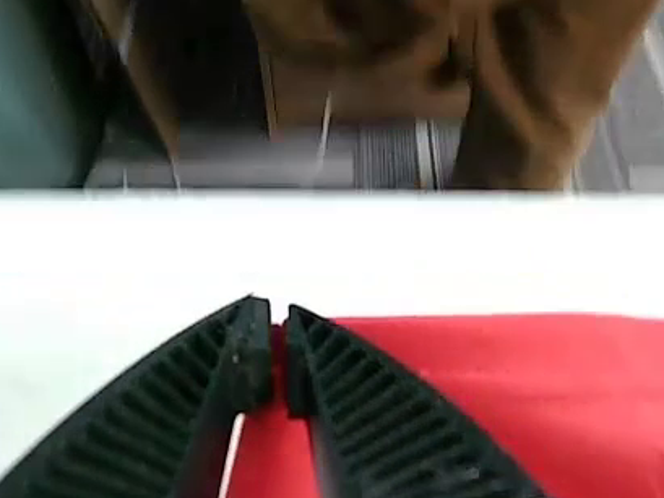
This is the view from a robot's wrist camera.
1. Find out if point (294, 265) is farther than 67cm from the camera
no
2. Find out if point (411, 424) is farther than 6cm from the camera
yes
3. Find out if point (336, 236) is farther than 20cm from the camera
yes
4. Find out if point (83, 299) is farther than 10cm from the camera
yes
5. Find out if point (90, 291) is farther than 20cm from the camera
yes
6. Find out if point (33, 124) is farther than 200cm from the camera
no
